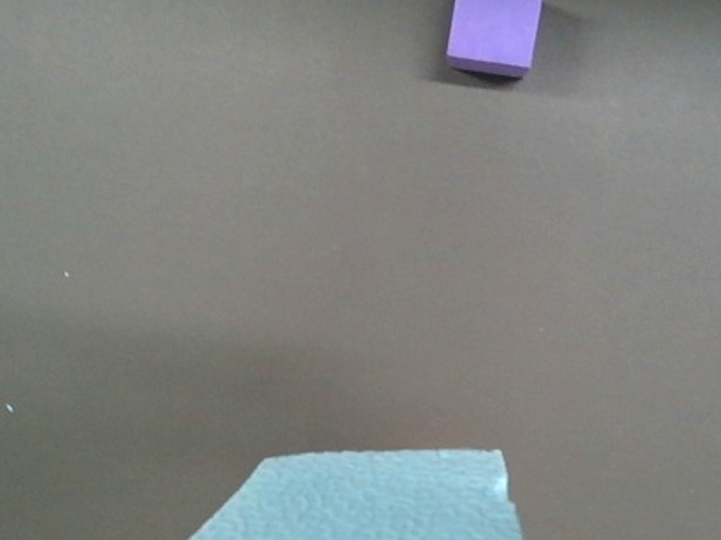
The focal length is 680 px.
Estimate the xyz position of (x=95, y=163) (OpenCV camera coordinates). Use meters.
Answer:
(-0.231, -0.092, 0.620)

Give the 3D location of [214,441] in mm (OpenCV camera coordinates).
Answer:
(-137, 162, 637)

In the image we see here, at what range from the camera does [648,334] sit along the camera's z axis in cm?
55.9

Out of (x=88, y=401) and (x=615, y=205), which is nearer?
(x=615, y=205)

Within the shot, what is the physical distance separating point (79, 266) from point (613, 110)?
1.588 feet

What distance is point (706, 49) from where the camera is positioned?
1.722 feet

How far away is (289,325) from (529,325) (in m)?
0.211

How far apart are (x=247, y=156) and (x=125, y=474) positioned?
329 mm

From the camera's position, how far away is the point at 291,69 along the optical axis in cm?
58.1

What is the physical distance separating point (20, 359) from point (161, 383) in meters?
0.141

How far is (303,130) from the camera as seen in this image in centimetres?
58.5

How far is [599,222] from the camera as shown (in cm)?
55.4

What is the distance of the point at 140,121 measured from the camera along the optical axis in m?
0.608

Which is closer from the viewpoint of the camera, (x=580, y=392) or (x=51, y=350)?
(x=580, y=392)

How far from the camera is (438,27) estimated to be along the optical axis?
1.826 feet

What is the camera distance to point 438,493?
0.132 m

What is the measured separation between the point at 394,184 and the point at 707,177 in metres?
0.255

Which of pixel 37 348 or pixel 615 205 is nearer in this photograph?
pixel 615 205

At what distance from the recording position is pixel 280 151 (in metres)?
0.591

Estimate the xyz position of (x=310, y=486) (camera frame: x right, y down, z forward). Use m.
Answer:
(-0.010, 0.045, 0.138)

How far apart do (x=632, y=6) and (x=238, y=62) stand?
319 mm

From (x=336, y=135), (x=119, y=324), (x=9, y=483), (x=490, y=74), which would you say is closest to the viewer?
(x=490, y=74)

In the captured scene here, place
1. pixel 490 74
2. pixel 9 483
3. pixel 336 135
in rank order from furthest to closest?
pixel 9 483 > pixel 336 135 > pixel 490 74
